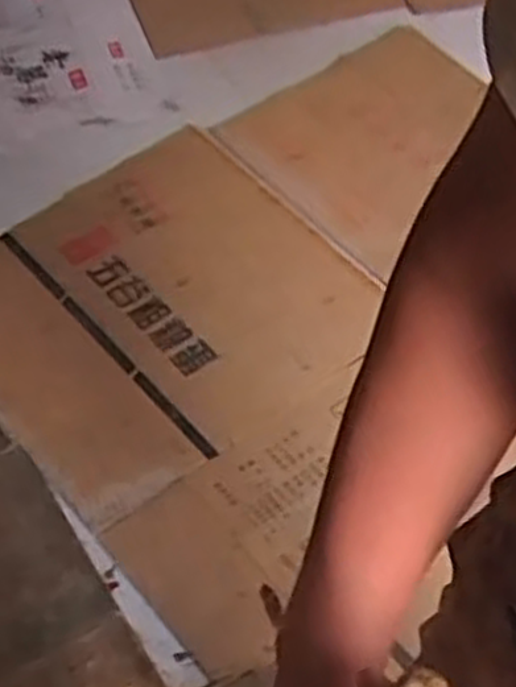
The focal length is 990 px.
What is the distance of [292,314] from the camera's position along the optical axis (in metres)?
1.567

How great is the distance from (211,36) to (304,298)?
71.3 cm

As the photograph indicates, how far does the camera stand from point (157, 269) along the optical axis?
64.10 inches

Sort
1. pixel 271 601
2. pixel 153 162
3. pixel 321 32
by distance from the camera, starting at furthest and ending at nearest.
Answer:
pixel 321 32 → pixel 153 162 → pixel 271 601

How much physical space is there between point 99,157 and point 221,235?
279 millimetres

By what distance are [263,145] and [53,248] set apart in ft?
1.493

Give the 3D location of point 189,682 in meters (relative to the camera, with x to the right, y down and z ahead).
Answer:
(-0.088, 0.435, 1.231)

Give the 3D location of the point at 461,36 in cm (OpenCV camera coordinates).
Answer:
(38.1, -57.3, 200.2)

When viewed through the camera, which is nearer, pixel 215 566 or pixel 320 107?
pixel 215 566

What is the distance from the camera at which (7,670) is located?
1231 millimetres

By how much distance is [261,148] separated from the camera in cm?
186.2

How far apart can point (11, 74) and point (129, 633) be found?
113.0 centimetres

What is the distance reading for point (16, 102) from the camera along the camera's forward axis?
1.878 meters

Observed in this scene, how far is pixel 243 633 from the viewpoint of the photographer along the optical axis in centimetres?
127.0

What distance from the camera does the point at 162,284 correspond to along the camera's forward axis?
1608 mm

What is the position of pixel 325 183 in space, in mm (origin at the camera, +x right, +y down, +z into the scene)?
(115, -274, 1798)

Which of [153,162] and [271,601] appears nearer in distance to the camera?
[271,601]

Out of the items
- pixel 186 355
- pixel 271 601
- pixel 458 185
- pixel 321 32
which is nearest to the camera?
pixel 458 185

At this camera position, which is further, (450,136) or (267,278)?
(450,136)

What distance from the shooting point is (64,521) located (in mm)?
1382

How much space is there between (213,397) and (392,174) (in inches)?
21.52

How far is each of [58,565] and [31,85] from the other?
97.0cm

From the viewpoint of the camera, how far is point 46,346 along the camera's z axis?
154.0 cm
